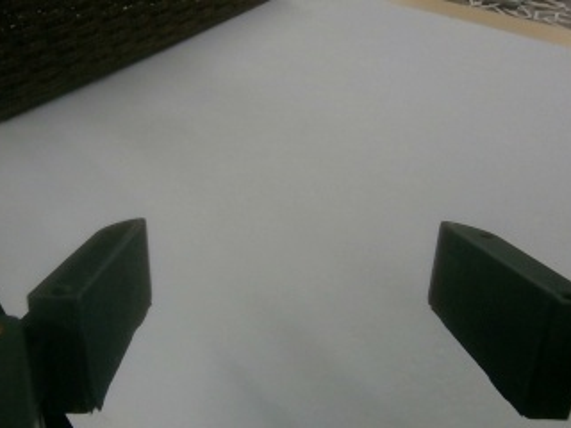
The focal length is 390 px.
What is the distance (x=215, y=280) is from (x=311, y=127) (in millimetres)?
153

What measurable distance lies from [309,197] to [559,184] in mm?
161

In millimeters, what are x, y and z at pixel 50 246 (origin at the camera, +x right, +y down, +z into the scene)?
(-148, 21, 233)

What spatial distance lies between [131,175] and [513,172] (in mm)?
266

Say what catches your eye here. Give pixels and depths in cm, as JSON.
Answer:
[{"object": "basket", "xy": [56, 45], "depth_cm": 32.8}]

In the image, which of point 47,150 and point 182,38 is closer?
point 47,150

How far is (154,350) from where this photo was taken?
7.48 inches

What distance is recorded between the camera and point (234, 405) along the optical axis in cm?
17.3

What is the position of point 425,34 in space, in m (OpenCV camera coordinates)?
(0.143, -0.185, 0.409)

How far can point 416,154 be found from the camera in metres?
0.286

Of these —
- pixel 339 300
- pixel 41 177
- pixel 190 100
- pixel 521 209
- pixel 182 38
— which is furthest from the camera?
pixel 182 38

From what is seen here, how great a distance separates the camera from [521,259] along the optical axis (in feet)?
0.268

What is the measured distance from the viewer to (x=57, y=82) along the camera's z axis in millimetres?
344

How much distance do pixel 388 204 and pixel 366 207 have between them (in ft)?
0.047

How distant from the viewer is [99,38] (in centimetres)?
35.2

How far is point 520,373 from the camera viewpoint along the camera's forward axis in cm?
7.5

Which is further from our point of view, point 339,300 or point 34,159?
point 34,159

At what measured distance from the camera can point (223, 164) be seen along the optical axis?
0.922ft
